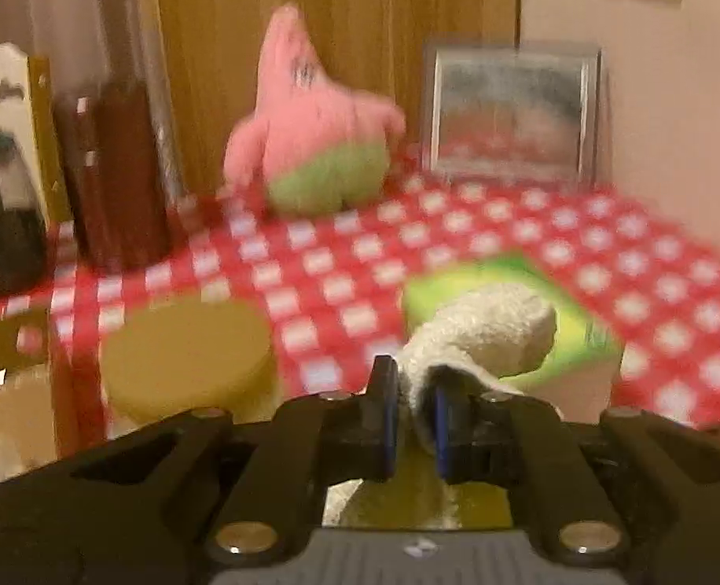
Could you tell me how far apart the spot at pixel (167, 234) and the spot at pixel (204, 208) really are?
4 inches
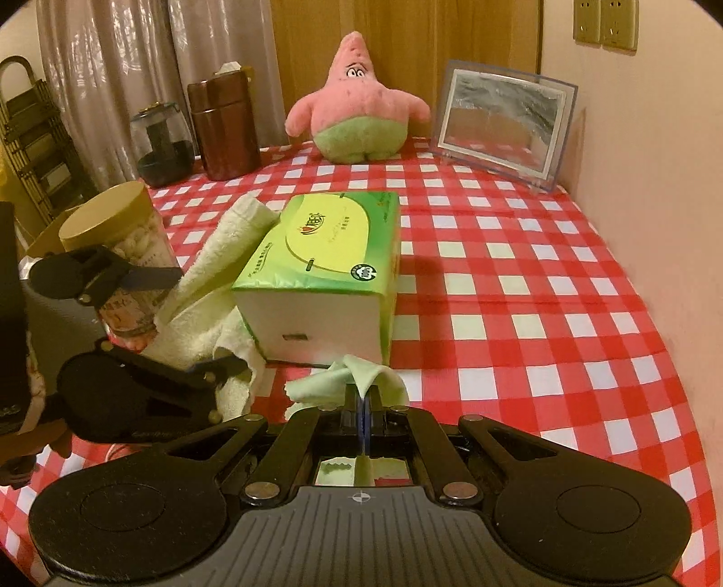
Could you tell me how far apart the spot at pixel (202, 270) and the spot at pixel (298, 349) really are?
4 inches
